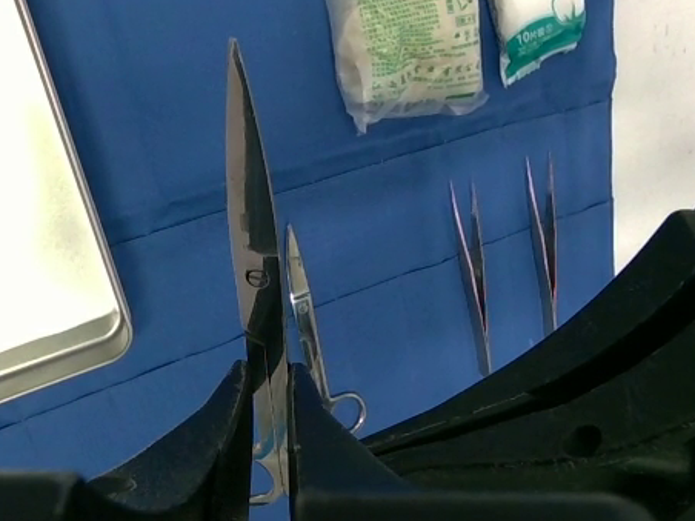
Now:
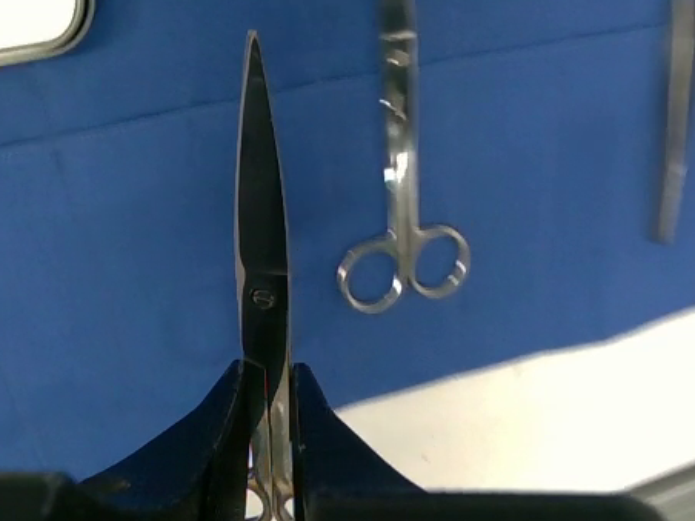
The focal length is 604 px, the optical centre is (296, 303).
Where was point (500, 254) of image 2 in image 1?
[387, 402]
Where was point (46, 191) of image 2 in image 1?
[104, 419]
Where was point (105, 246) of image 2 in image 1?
[140, 444]
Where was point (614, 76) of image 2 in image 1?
[435, 288]
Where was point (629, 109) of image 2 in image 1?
[449, 304]
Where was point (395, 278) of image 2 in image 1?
hidden
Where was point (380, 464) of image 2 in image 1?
on the gripper
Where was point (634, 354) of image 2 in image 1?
hidden
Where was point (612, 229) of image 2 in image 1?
[457, 373]
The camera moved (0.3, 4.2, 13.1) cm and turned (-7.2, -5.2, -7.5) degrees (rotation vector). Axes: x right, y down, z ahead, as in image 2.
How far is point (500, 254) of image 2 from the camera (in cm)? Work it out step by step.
Match in image 1: (387, 402)
Lens distortion: small
Corrected for the turn = (387, 402) rotated by (7.2, 5.2, 7.5) degrees = (433, 341)
Parallax in y = 341 - 254 = 87 px
Pixels from centre = 341 - 303 = 38 px
Depth = (focal length × move down - pixels from centre × move ahead) / parallax = (604 × 4.2 - 38 × 13.1) / 87 = (2536.8 - 497.8) / 87 = 2039 / 87 = 23.4 cm
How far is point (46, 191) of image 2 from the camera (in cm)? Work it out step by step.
Match in image 1: (104, 419)
Lens distortion: small
Corrected for the turn = (104, 419) rotated by (7.2, 5.2, 7.5) degrees = (157, 319)
Parallax in y = 319 - 191 = 128 px
Pixels from centre = 319 - 303 = 16 px
Depth = (focal length × move down - pixels from centre × move ahead) / parallax = (604 × 4.2 - 16 × 13.1) / 128 = (2536.8 - 209.6) / 128 = 2327.2 / 128 = 18.2 cm
